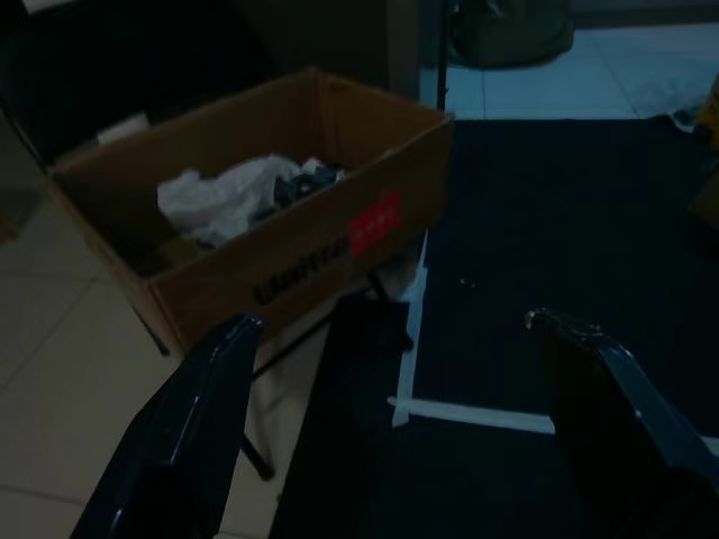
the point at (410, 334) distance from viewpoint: 1.061 m.
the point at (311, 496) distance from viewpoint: 0.820 m.
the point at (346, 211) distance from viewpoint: 0.564 m.
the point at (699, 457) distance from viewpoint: 0.065 m.
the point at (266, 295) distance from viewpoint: 0.543 m.
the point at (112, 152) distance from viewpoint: 0.646 m.
